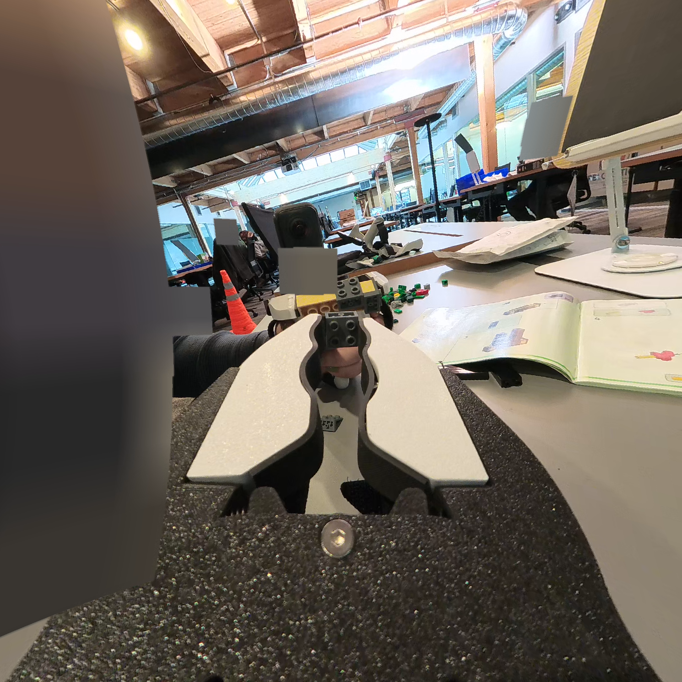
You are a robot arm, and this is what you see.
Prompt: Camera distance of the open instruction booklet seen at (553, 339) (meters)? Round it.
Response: 0.26 meters

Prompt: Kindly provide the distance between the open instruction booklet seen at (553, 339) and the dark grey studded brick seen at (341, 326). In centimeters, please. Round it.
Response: 23 centimeters

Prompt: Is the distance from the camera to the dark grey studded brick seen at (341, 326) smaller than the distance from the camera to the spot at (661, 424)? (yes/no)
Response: yes

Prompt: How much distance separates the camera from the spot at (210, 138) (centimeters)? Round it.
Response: 470 centimeters

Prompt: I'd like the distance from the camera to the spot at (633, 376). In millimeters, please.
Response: 210 millimeters

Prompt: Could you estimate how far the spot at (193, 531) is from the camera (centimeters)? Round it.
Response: 5 centimeters

